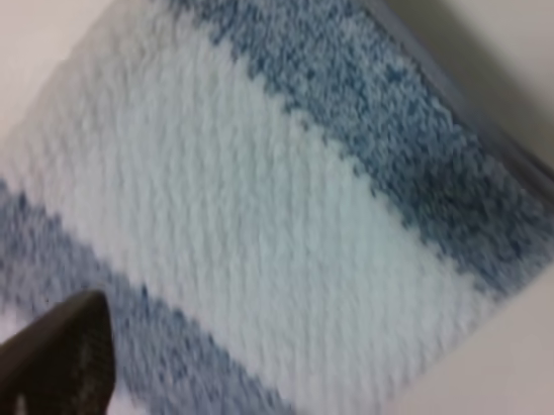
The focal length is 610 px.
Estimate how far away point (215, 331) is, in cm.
24.4
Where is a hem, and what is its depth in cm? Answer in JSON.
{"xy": [437, 75], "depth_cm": 20.2}
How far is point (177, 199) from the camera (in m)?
0.226
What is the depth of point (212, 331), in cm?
24.4
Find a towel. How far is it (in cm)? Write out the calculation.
Location: (274, 214)
Endpoints: (78, 46), (402, 387)
Size in pixels = √((402 − 78)² + (387 − 46)²) = 470 px
Real size ≈ 17.7 cm
Depth = focal length × real size ÷ size in pixels = 610 × 17.7 ÷ 470 = 23.0 cm
